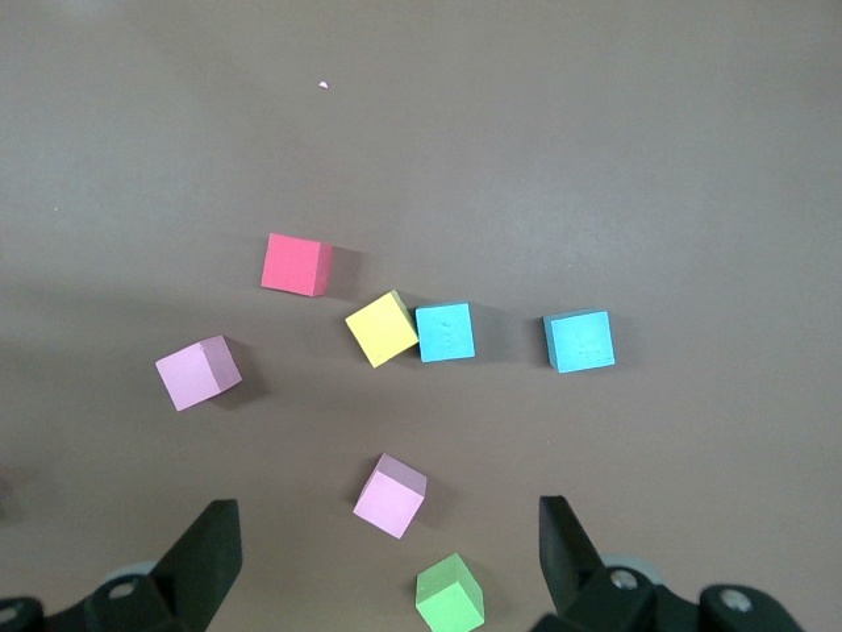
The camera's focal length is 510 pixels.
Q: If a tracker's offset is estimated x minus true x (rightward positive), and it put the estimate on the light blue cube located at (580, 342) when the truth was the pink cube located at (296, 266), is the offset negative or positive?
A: Positive
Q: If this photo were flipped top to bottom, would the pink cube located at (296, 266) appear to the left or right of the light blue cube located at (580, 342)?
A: Left
